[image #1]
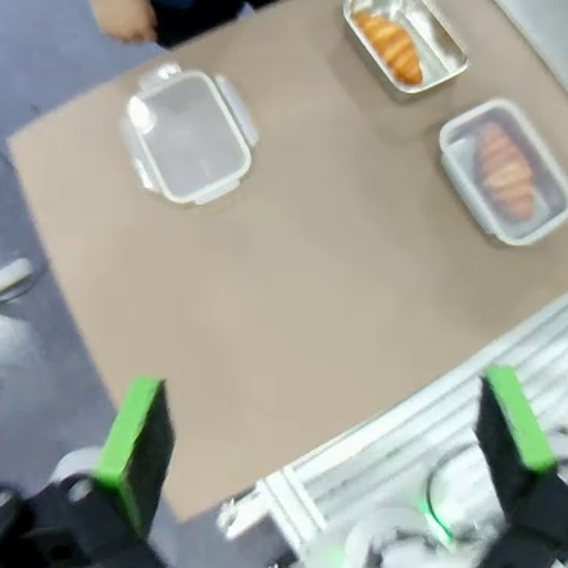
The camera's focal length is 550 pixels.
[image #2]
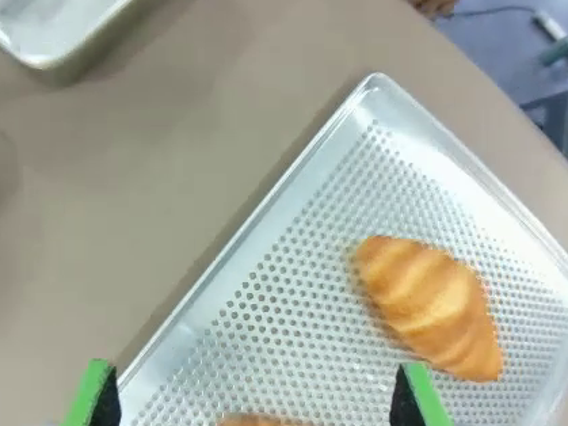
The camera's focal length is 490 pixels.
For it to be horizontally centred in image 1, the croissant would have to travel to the left.
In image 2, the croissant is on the right.
